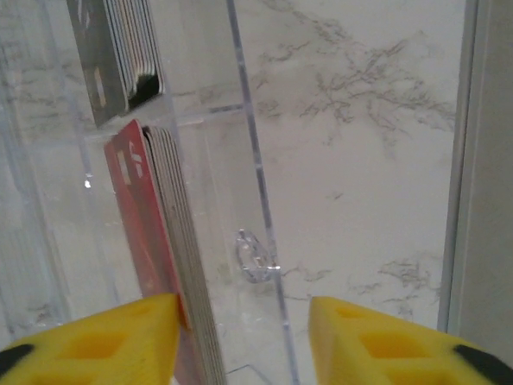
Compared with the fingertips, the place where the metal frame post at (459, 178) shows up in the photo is higher.
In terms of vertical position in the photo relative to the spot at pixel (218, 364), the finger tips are further up.
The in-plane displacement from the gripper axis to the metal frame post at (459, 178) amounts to 17.3 cm right and 4.0 cm down.
